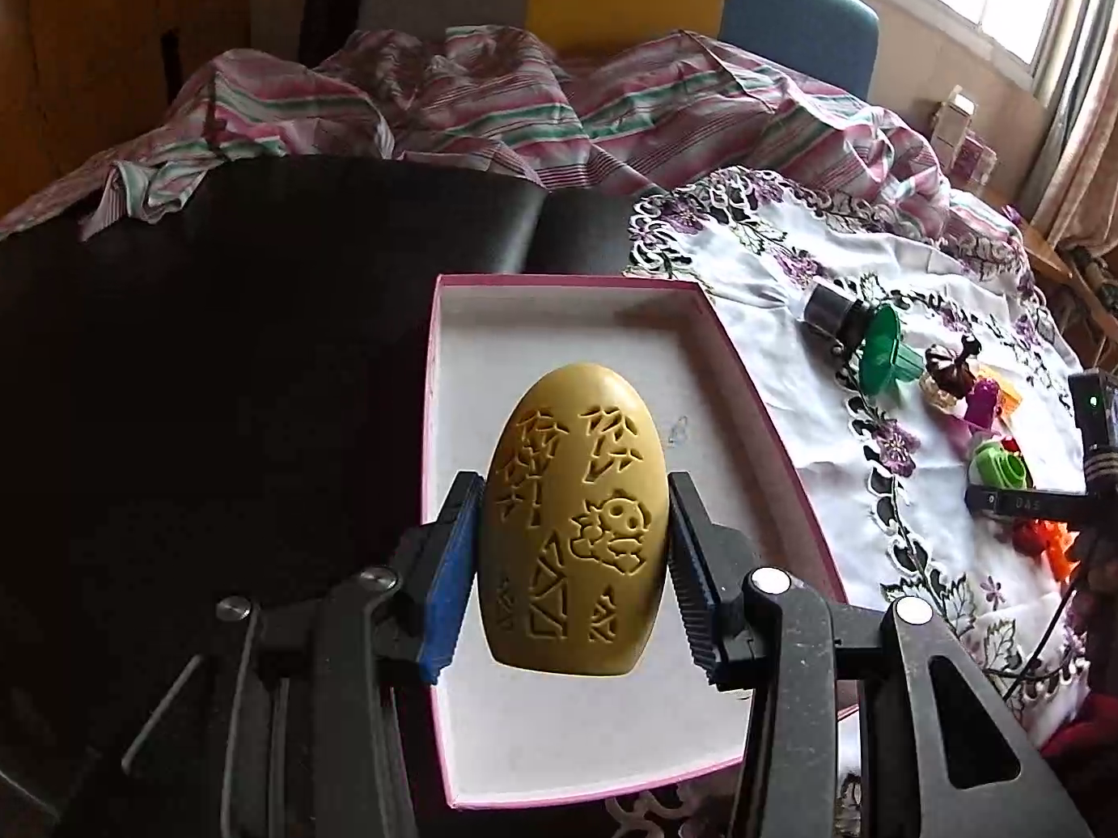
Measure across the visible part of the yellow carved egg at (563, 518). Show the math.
Real size ~ 4.0 cm
Edges: (480, 514), (667, 523)
Apparent size = sqrt((667 - 480)**2 + (523 - 514)**2) = 187 px
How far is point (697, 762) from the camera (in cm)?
15.6
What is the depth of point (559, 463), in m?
0.102
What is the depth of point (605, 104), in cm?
68.0
